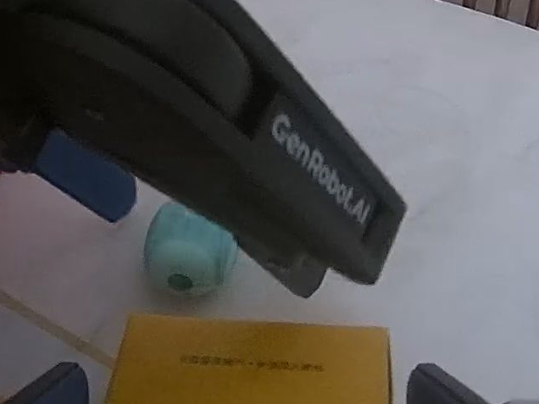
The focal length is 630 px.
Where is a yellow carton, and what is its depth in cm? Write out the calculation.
Pixel: (253, 399)
Endpoints: (107, 387), (392, 403)
Size in the image = sqrt((392 - 107)**2 + (403 - 387)**2) = 285 px
Physical size ~ 7.0 cm
Distance = focal length * physical size / size in the image = 630 * 7.0 / 285 = 15.5 cm
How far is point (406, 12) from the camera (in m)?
0.36
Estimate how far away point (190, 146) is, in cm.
8.8
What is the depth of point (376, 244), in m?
0.12
